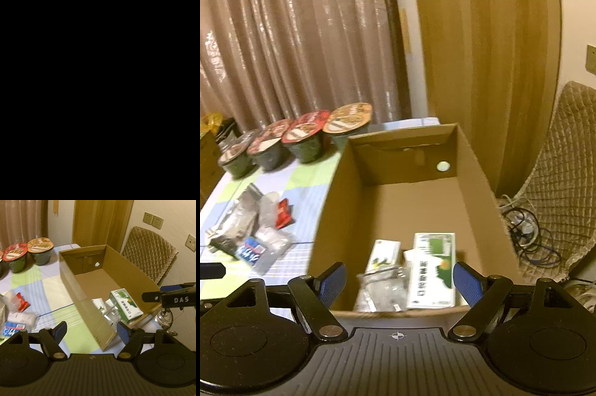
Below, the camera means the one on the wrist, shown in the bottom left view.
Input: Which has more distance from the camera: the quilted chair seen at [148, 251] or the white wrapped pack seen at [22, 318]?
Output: the quilted chair
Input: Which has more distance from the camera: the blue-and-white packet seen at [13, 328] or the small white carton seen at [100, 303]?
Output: the small white carton
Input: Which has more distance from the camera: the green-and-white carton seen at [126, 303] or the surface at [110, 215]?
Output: the surface at [110, 215]
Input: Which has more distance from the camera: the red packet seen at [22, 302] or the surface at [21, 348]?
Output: the red packet seen at [22, 302]
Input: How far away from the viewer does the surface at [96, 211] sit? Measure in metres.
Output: about 0.561 metres
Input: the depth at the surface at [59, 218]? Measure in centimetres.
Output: about 69.7 centimetres
